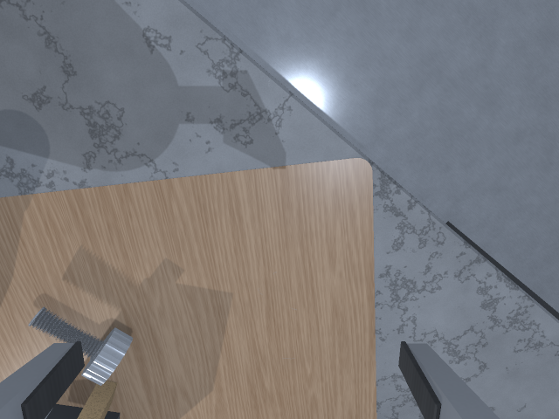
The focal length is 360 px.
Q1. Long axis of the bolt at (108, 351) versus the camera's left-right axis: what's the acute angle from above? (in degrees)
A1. 40 degrees

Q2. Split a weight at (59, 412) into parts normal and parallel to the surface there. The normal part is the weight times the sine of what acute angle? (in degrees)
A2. 0 degrees

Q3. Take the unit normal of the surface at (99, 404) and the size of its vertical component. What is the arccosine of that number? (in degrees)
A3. 90 degrees

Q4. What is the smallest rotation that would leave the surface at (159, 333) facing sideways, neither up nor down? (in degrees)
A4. 90 degrees

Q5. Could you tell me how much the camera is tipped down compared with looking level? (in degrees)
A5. 69 degrees

